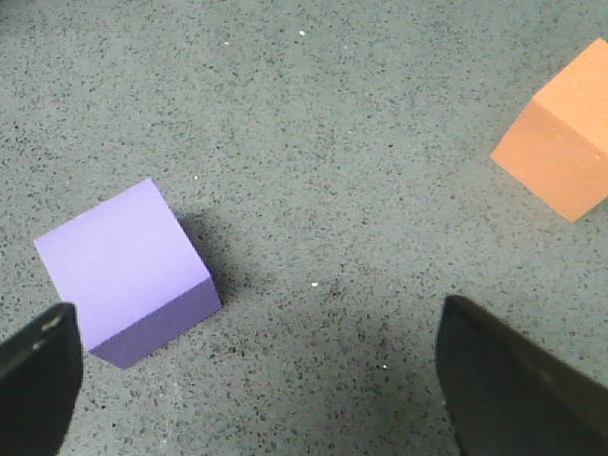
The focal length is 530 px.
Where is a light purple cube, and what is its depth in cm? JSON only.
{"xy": [122, 260], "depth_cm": 24.3}
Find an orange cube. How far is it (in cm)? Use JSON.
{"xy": [554, 149], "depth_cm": 28.4}
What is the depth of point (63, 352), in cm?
10.5
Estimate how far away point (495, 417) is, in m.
0.093
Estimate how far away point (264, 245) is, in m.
0.307
